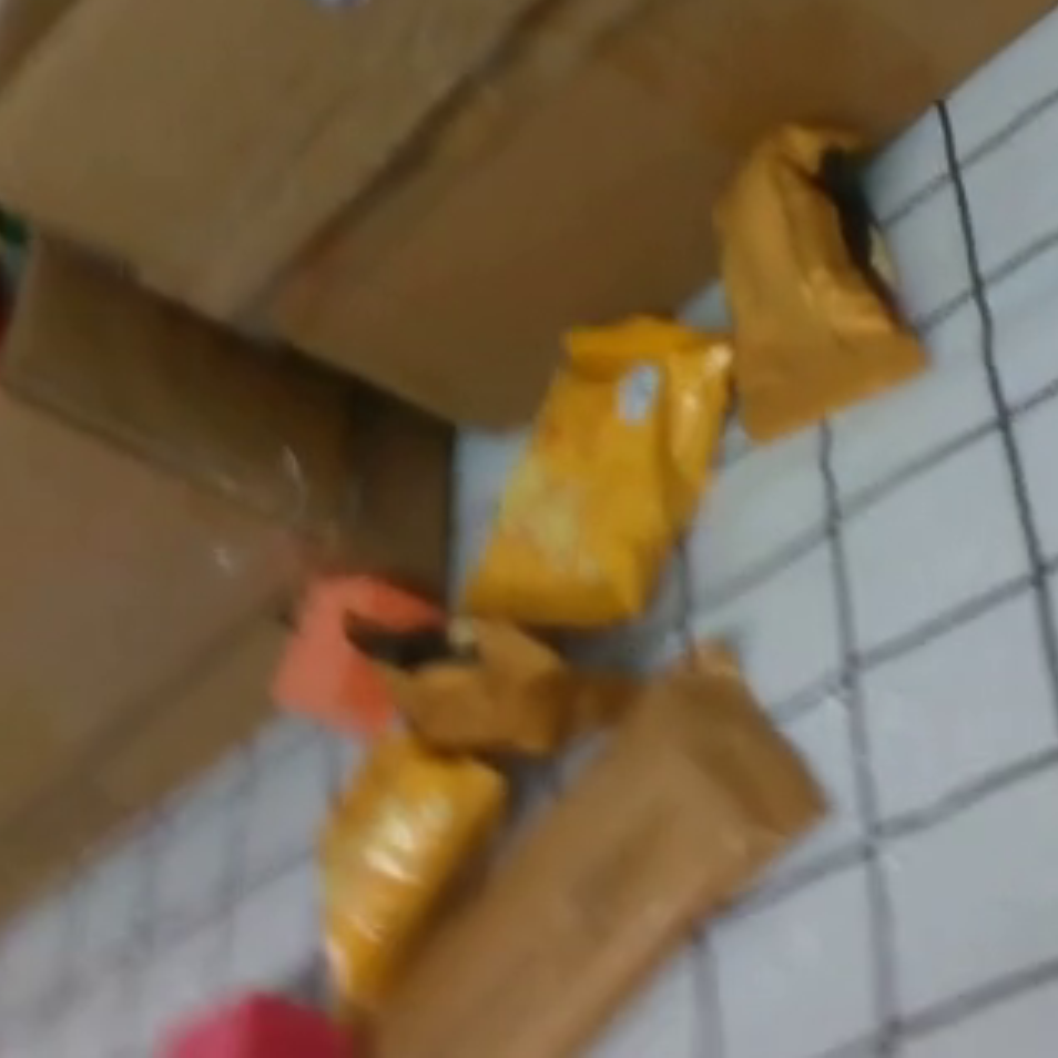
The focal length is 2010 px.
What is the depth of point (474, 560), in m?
0.576
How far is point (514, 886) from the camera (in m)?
0.472
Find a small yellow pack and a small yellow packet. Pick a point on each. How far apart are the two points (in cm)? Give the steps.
Small yellow pack: at (420, 810), depth ~ 48.7 cm
Small yellow packet: at (603, 490), depth ~ 49.5 cm
Difference in the image plane ~ 8.8 cm
Depth difference = 49.5 - 48.7 = 0.8 cm
Distance = sqrt(difference in the image plane**2 + depth difference**2) = sqrt(8.8**2 + 0.8**2) = 8.8 cm
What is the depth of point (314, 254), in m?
0.524
